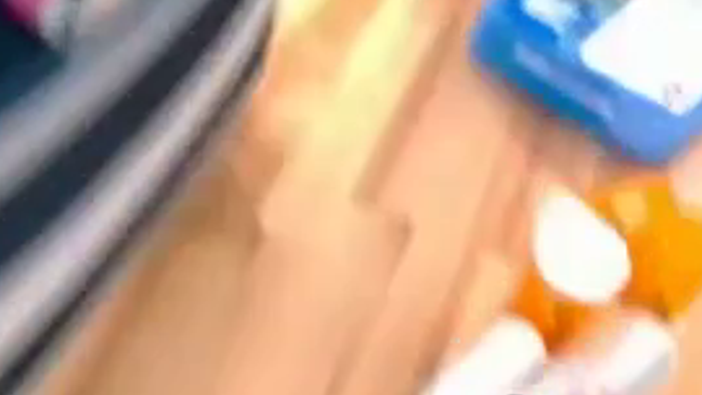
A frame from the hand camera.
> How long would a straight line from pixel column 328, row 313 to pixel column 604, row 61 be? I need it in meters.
0.249 m
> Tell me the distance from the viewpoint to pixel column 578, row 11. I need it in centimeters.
62.0 cm
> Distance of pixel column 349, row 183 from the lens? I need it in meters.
0.557 m
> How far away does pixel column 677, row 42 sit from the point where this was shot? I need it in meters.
0.611 m
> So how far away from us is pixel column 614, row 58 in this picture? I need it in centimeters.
59.5 cm
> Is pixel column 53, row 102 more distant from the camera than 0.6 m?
no
